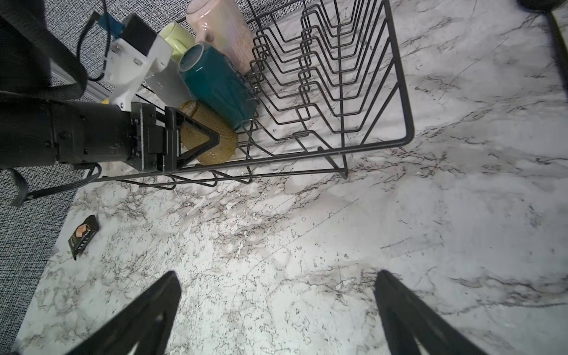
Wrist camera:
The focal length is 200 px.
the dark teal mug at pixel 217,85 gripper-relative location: 8.3 cm left; 6.6 cm up; 22.7 cm forward
